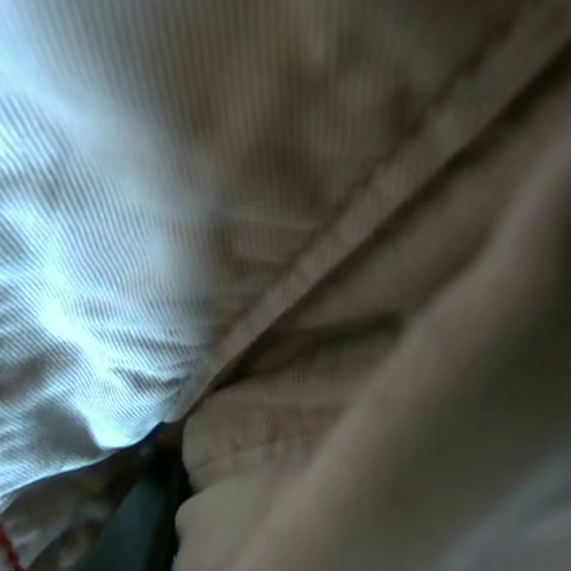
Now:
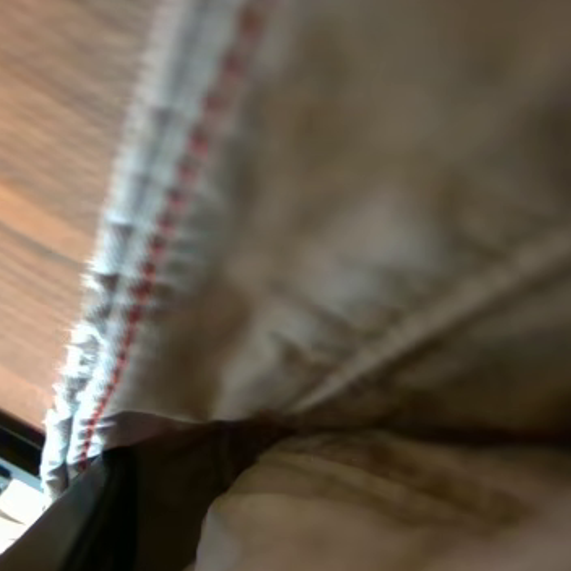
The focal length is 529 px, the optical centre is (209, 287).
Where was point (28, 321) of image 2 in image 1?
out of view
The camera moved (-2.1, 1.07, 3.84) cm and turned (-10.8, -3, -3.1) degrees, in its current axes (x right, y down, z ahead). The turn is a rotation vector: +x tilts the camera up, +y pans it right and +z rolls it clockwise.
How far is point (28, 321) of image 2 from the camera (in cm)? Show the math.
Same point in image 1: out of view, so can't triangulate
Depth ~ 14.4 cm
